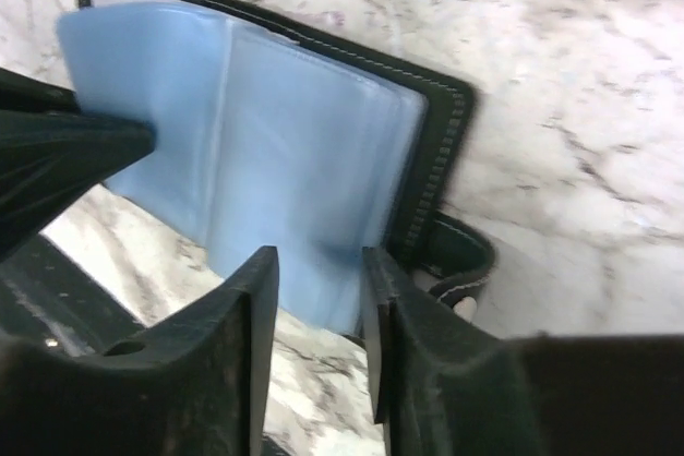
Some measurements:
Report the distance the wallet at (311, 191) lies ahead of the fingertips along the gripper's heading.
0.02 m ahead.
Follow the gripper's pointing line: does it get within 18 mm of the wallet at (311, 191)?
yes
